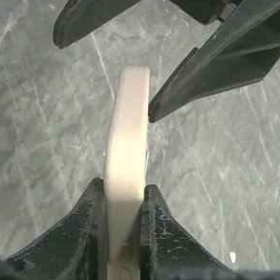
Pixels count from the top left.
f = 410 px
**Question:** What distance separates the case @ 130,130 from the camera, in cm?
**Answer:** About 12.7 cm.

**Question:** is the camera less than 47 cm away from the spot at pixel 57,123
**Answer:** Yes.

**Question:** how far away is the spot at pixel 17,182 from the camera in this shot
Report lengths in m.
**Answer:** About 0.265 m.

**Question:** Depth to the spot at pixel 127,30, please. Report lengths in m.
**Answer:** About 0.399 m.

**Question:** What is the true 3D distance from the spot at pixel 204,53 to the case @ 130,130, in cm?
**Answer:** About 5.4 cm.

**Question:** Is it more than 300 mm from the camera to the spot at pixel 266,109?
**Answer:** Yes.

